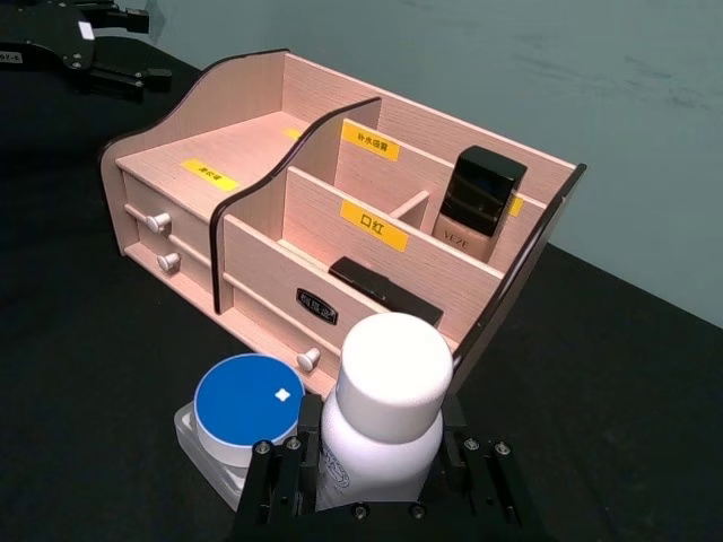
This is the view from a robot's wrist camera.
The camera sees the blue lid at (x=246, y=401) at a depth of 21.7 cm.
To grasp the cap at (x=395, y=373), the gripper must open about 3.0 cm.
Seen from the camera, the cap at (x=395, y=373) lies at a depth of 12.5 cm.
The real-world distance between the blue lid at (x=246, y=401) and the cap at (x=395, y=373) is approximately 11.8 cm.
